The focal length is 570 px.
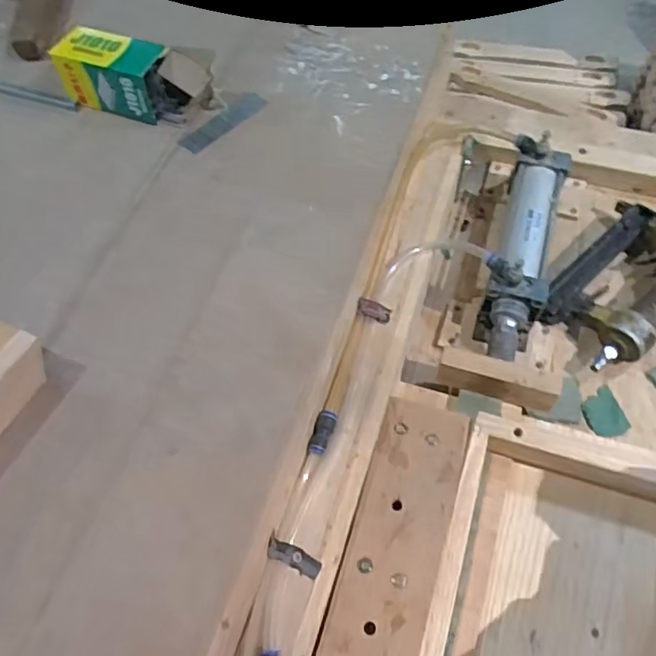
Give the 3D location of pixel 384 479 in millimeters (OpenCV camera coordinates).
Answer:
(51, 135, 507)

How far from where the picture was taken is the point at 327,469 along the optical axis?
0.49 m

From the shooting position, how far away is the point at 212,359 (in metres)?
0.48

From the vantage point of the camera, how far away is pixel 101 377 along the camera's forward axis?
1.544ft

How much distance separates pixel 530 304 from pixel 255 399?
1.027 ft

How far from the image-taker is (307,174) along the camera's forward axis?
0.57 m

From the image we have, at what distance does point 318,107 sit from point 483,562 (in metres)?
0.49

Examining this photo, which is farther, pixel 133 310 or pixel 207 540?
pixel 133 310

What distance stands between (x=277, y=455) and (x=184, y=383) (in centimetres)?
9.9

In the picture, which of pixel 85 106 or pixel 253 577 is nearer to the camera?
pixel 253 577

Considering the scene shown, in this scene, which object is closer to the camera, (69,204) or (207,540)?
(207,540)

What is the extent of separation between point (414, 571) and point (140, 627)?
0.714 ft

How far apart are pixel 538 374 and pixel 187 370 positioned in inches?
12.91

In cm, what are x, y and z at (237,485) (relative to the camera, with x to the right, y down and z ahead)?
(-6.8, 11.9, 43.0)

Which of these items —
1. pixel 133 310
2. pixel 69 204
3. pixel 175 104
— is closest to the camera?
pixel 133 310

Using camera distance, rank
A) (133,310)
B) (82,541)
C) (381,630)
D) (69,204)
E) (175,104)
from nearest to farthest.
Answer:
(82,541)
(381,630)
(133,310)
(69,204)
(175,104)

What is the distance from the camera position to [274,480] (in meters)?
0.44

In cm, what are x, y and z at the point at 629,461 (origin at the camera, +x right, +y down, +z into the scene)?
(26.8, 11.9, 50.4)

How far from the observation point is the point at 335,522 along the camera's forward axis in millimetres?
481

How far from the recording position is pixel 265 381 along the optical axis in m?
0.47

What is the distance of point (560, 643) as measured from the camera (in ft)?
1.60

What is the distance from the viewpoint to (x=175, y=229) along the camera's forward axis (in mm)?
540

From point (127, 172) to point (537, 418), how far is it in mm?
492
